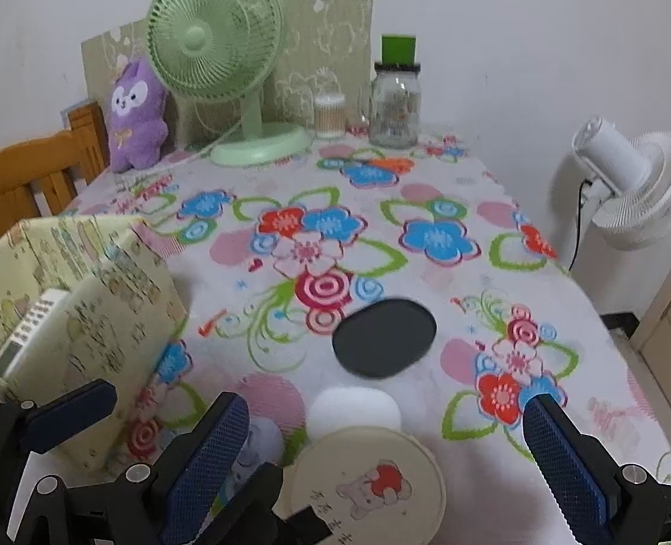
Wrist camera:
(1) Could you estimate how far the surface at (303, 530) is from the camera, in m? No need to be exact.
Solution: 0.13 m
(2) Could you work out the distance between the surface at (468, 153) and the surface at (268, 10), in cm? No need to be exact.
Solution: 38 cm
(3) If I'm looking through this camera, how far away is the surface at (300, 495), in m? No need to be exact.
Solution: 0.14 m
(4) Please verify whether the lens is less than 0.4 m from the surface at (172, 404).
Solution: Yes
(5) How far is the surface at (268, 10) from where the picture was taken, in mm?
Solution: 358 mm
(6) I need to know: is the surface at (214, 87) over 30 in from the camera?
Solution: No
